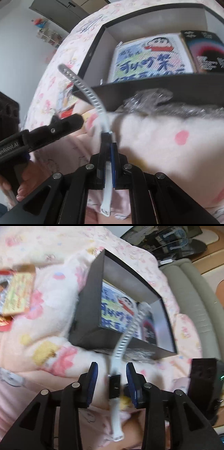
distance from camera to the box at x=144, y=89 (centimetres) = 10.8
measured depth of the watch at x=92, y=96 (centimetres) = 13.3
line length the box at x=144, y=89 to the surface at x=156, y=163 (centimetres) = 8.2
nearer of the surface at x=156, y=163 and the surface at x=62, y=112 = surface at x=156, y=163
